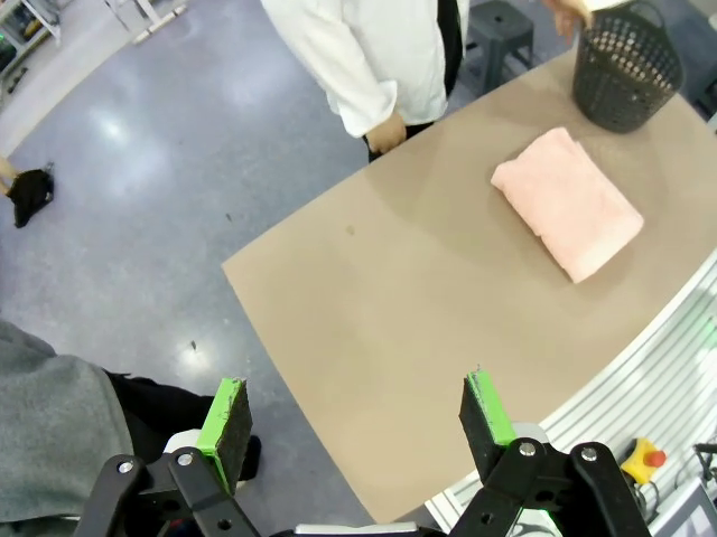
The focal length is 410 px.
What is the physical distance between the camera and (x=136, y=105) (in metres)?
2.208

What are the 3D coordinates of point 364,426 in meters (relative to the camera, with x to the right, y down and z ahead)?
(0.013, 0.267, 0.680)

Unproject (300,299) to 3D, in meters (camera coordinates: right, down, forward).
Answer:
(-0.107, 0.046, 0.761)

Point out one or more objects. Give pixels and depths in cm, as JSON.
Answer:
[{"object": "towel", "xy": [566, 201], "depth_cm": 66.2}]

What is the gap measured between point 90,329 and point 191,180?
96.4cm

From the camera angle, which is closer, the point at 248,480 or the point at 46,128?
the point at 248,480

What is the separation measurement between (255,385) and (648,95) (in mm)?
1640

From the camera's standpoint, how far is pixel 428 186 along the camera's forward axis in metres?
0.785

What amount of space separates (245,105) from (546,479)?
2270 millimetres

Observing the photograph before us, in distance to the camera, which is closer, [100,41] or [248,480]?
[248,480]

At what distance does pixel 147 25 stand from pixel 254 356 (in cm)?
276.8

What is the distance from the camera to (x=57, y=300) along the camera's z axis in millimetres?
1909

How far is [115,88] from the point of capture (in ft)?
7.589

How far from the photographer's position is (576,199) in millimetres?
660

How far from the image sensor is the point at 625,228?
0.629 meters

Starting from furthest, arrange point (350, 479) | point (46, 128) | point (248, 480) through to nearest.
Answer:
point (46, 128), point (248, 480), point (350, 479)

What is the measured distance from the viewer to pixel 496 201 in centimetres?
75.6

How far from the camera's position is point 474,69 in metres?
1.747
